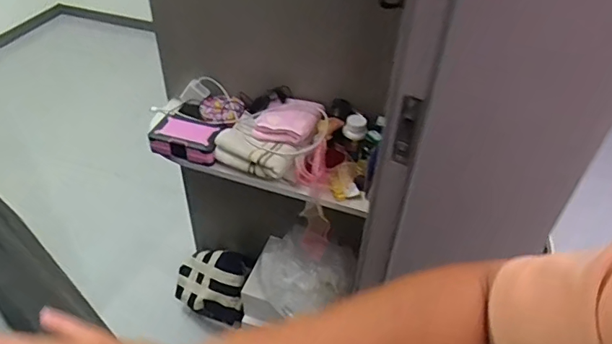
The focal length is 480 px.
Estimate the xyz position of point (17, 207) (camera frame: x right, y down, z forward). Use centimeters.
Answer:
(-115.0, 14.0, 190.5)

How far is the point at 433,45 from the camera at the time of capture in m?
0.918

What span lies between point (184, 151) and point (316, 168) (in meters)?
0.280

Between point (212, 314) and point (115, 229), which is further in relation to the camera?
point (115, 229)

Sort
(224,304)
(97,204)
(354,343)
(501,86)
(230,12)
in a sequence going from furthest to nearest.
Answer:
(97,204) → (224,304) → (230,12) → (501,86) → (354,343)

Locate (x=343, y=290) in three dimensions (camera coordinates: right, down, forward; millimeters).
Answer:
(94, 296, 1191)

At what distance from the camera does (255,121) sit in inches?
39.38

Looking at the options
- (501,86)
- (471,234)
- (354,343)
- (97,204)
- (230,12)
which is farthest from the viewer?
(97,204)

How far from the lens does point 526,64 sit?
18.47 inches

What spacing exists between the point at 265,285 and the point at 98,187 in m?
1.090

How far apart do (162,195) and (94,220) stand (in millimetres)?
307

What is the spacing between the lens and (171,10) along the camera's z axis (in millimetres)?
1028

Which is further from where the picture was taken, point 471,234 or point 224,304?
point 224,304

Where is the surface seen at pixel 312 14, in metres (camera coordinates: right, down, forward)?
(0.013, -0.300, 0.912)

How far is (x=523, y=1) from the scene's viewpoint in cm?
37.0

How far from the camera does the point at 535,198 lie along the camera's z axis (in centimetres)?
70.2

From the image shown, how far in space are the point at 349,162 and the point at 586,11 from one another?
2.002 ft

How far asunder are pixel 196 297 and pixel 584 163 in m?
1.180

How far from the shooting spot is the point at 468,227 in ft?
2.575

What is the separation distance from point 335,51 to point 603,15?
652 millimetres

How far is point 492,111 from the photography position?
0.570 metres

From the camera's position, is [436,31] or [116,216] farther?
[116,216]

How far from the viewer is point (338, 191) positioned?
96.7 centimetres
